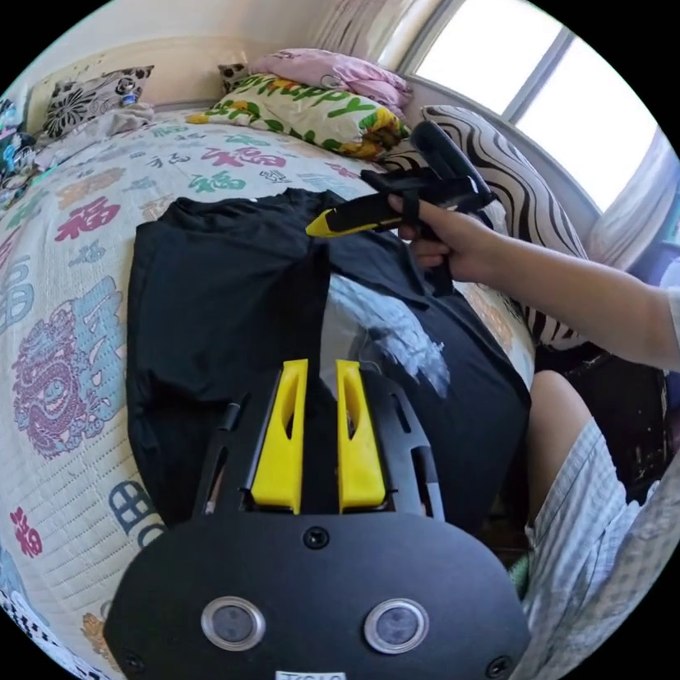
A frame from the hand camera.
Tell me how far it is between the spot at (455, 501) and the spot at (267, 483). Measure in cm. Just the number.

26.9

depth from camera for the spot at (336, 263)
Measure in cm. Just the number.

32.5

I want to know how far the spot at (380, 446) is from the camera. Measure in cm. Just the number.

7.4

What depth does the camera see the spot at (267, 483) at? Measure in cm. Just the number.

5.9

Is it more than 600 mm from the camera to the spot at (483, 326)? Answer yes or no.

no

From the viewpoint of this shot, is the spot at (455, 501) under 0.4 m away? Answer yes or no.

yes

